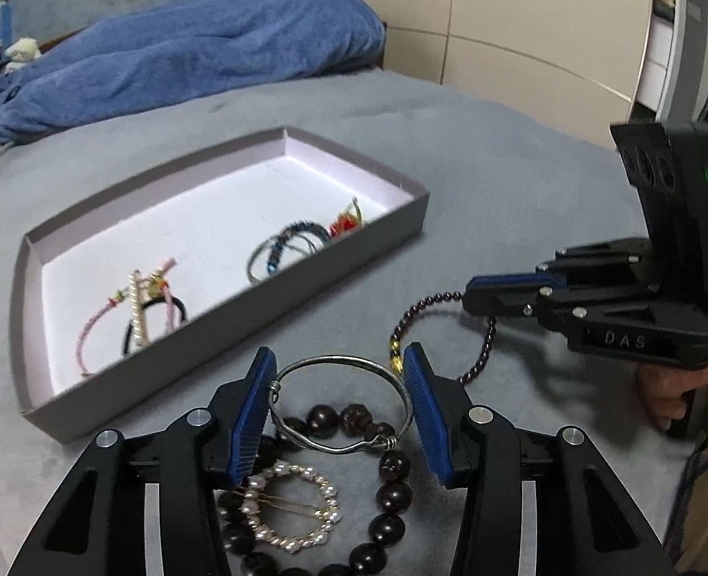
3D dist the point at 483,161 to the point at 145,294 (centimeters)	41.5
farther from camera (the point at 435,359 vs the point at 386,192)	point at 386,192
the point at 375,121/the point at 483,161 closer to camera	point at 483,161
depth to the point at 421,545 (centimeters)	10.1
